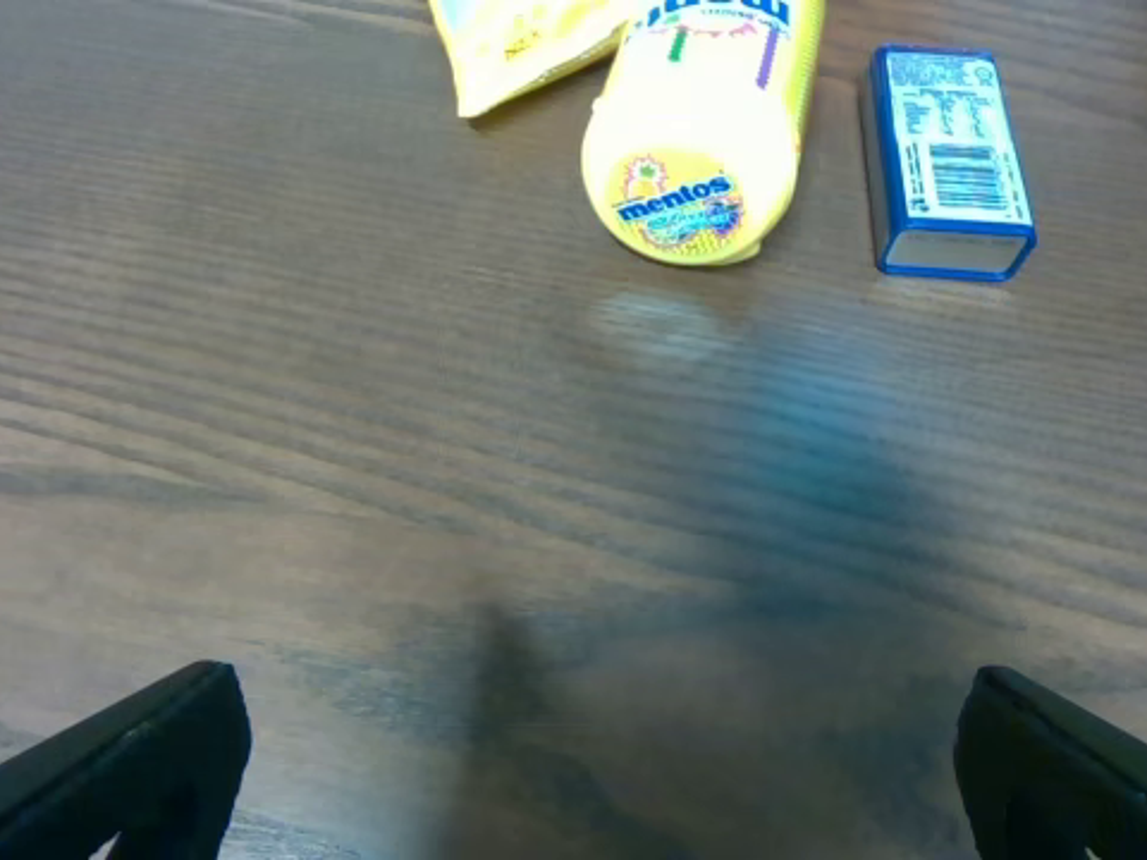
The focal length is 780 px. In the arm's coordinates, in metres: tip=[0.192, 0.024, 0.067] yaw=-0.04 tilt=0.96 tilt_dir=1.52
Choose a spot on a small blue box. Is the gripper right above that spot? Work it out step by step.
Small blue box: pixel (954, 223)
Going straight down, the gripper lands at: (586, 771)
Gap right in the image ≈ 0.098 m
Gap up in the image ≈ 0.136 m
Image right, in the arm's axes = (cos(yaw), sin(yaw)) = (cos(-0.04), sin(-0.04)) = (0.999, -0.040)
Image up, in the arm's axes = (-sin(yaw), cos(yaw)) = (0.040, 0.999)
Move = gap right * image right + gap up * image up = 0.098 * (0.999, -0.040) + 0.136 * (0.040, 0.999) = (0.103, 0.132) m
New position = tip + move = (0.192, 0.024) + (0.103, 0.132) = (0.295, 0.156) m
Distance to move = sqrt(0.103^2 + 0.132^2) = 0.167 m
Lined up (within 0.02 m)? 0.167 >= 0.02, so no
